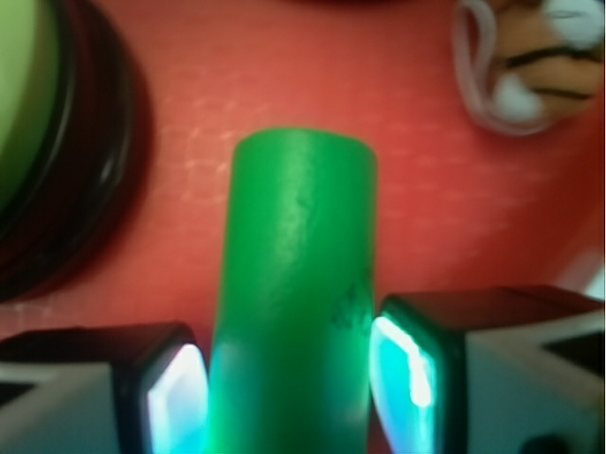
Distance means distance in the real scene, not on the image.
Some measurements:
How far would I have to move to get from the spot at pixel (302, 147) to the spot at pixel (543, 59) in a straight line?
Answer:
58 millimeters
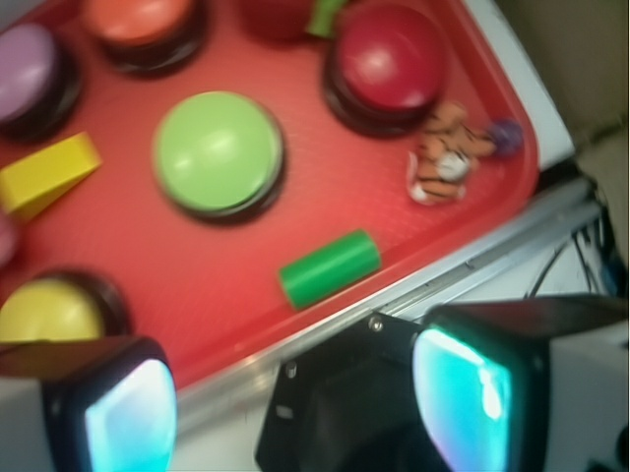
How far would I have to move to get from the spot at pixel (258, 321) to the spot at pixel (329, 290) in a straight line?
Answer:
54 millimeters
